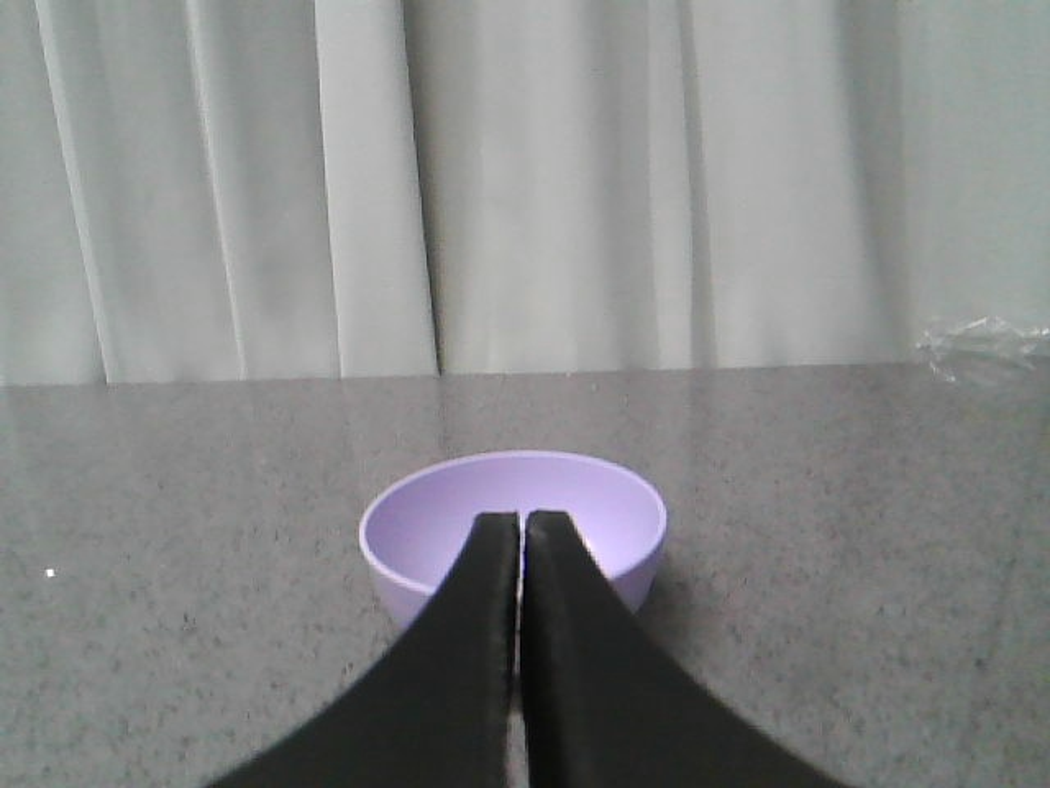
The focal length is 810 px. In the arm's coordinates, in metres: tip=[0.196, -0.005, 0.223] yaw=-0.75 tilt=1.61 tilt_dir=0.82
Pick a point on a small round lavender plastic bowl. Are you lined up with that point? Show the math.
Small round lavender plastic bowl: pixel (414, 532)
Spot straight below the gripper: below the picture
Gap right in the picture: about -0.051 m
Gap up in the picture: about 0.238 m
Picture right, in the arm's axes = (cos(yaw), sin(yaw)) = (cos(-0.75), sin(-0.75)) = (0.732, -0.682)
Picture up, in the arm's axes = (-sin(yaw), cos(yaw)) = (0.682, 0.732)
Move = gap right * picture right + gap up * picture up = -0.051 * (0.732, -0.682) + 0.238 * (0.682, 0.732) = (0.125, 0.209) m
Target = tip + move = (0.196, -0.005) + (0.125, 0.209) = (0.321, 0.204) m
Length of the move = sqrt(0.125^2 + 0.209^2) = 0.244 m
Lined up (within 0.02 m)? 0.244 >= 0.02, so no
